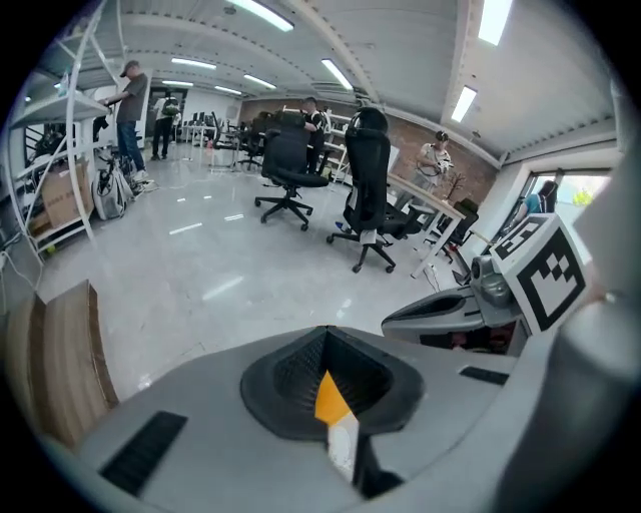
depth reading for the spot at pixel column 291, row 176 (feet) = 3.5
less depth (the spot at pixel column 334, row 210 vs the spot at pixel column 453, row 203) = spot at pixel column 334, row 210
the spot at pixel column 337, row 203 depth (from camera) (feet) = 8.1
